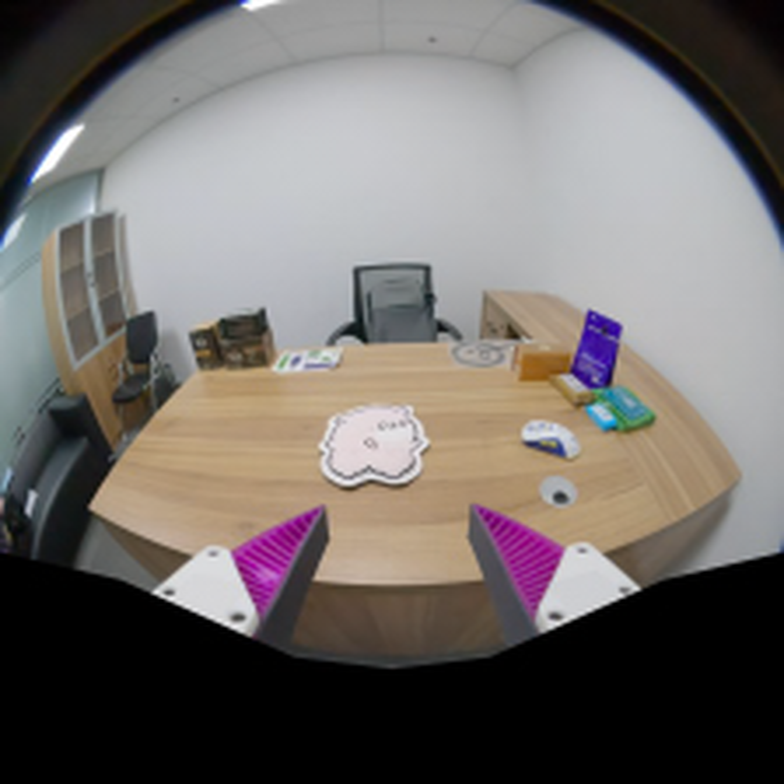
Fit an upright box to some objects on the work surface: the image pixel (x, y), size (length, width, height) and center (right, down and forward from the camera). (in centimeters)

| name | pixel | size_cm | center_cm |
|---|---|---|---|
| pink cartoon mat | [383, 442] | [22.2, 19.1, 1.6] | [-3.1, 8.6, 56.2] |

